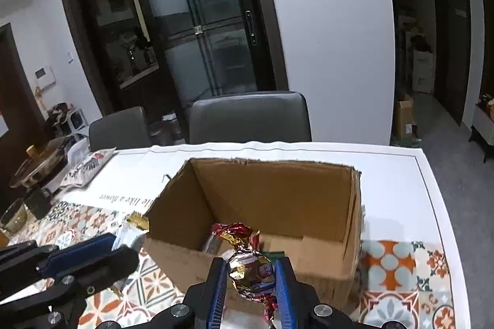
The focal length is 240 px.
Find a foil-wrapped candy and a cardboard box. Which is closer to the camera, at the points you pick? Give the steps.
Foil-wrapped candy: at (252, 273), depth ~ 11.3 cm
Cardboard box: at (305, 207), depth ~ 32.7 cm
Comparison: 11.3 < 32.7
Closer to the camera: foil-wrapped candy
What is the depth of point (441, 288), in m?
0.258
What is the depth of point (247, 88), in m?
1.413
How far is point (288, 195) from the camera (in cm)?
32.2
